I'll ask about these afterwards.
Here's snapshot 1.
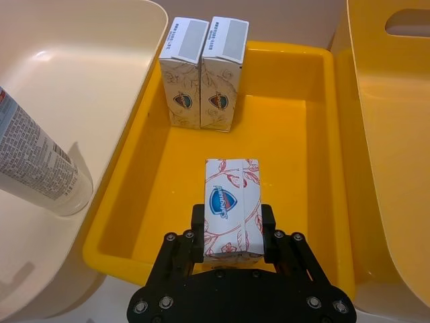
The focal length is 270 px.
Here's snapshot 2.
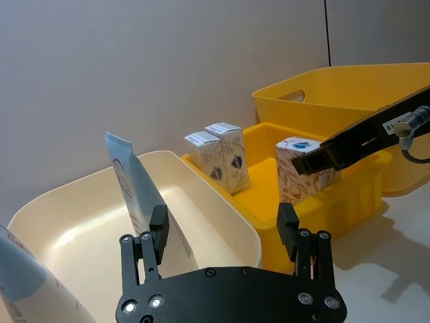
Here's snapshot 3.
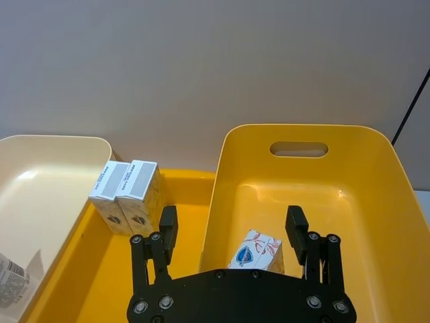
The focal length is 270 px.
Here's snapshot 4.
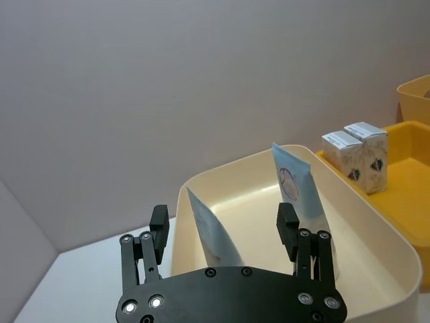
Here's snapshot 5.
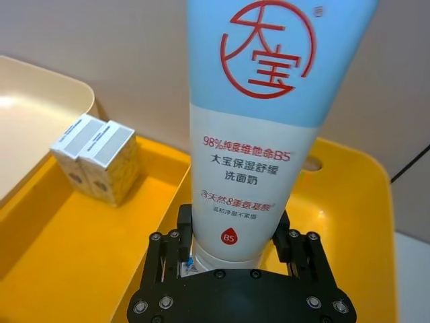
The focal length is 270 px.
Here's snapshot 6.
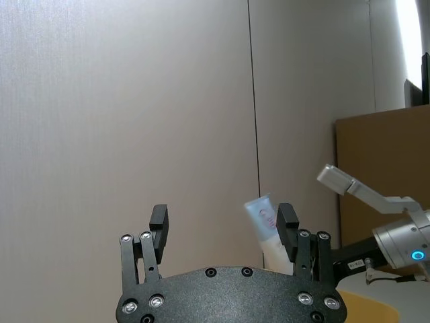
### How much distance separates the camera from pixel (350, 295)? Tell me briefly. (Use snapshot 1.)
0.159 m, roughly.

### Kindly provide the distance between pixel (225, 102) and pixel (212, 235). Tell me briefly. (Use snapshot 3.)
Just about 0.169 m.

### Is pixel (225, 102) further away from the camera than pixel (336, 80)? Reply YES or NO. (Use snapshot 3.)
YES

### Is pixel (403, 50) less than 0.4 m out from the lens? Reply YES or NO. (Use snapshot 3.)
YES

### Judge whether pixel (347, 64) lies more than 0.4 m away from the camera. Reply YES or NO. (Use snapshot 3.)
NO

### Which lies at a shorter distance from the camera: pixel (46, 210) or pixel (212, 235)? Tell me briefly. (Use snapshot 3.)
Pixel (212, 235) is the nearer one.

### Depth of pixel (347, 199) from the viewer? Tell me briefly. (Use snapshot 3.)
About 0.397 m.

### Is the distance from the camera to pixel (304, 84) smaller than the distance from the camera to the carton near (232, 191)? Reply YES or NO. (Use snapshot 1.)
NO

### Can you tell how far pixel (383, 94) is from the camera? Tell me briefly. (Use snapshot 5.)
About 0.243 m from the camera.

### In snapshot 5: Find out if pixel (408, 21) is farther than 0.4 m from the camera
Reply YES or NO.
NO

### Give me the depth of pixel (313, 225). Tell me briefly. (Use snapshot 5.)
It's 0.371 m away.

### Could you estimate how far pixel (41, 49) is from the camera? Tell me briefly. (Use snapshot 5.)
Roughly 0.376 m from the viewpoint.

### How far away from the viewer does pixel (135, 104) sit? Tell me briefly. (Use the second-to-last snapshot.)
0.391 m or so.

